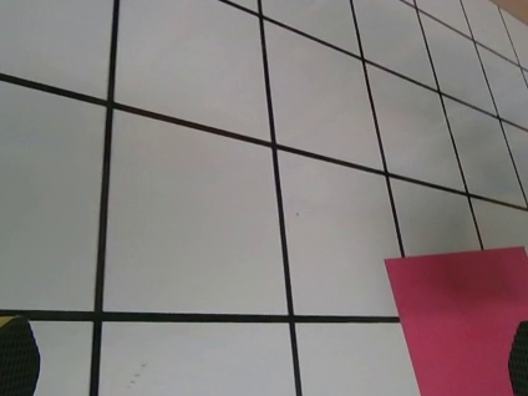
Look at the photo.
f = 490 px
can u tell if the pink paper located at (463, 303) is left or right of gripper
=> right
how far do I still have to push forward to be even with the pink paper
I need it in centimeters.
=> 19.7 cm
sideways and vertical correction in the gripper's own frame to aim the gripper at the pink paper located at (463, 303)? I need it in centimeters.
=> right: 13.6 cm / down: 16.9 cm
